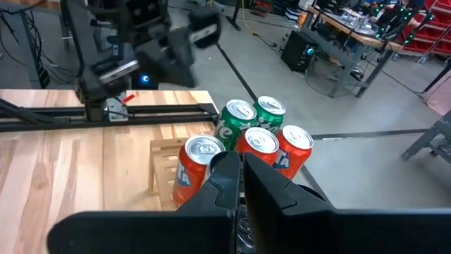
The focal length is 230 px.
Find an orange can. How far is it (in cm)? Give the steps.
Pixel: (294, 138)
Edges: (278, 141), (305, 161)
Size in pixels = sqrt((305 - 278)^2 + (161 - 141)^2) = 34 px
Actual size ≈ 5.3 cm
Depth = focal length * actual size / size in pixels = 230 * 5.3 / 34 = 35.9 cm
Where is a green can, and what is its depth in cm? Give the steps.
Pixel: (271, 110)
Edges: (255, 107), (283, 120)
Size in pixels = sqrt((283 - 255)^2 + (120 - 107)^2) = 31 px
Actual size ≈ 5.7 cm
Depth = focal length * actual size / size in pixels = 230 * 5.7 / 31 = 42.3 cm
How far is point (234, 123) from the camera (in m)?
0.378
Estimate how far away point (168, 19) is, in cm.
29.9
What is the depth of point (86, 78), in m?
0.557
